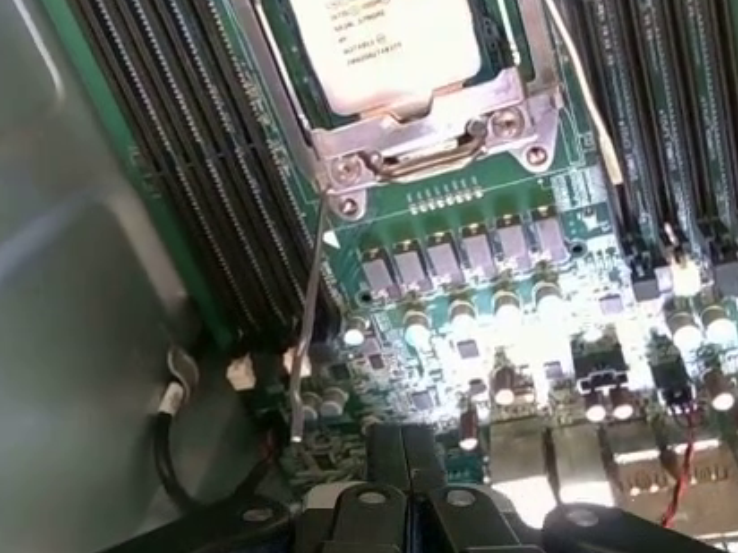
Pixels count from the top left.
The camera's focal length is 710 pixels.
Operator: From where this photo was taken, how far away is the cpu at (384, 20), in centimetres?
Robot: about 17.8 centimetres
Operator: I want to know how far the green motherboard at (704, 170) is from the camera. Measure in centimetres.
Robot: about 19.1 centimetres
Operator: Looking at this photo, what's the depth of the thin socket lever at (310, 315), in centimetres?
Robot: about 20.9 centimetres
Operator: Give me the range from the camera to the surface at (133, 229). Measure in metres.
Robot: about 0.222 metres
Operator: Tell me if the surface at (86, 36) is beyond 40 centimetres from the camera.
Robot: no
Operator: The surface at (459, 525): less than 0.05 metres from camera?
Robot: no
